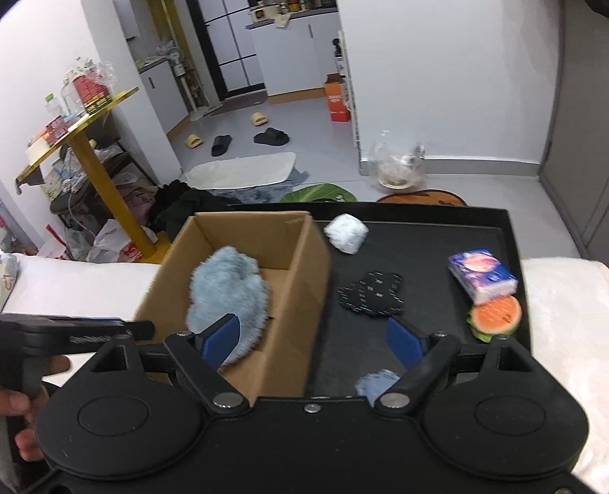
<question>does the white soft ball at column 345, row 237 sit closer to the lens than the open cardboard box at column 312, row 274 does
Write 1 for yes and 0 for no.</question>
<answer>0</answer>
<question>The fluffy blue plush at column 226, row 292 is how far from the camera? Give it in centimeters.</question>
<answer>Its depth is about 27.1 centimeters.</answer>
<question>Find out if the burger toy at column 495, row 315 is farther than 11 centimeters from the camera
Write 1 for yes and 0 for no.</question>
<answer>1</answer>
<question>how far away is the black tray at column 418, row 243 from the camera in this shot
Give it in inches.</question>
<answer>It's about 13.2 inches away.</answer>
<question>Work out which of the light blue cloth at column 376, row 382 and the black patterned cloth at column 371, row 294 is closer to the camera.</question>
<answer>It looks like the light blue cloth is nearer.</answer>
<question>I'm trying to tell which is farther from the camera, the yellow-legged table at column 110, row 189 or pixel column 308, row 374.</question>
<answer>Looks like the yellow-legged table at column 110, row 189.</answer>
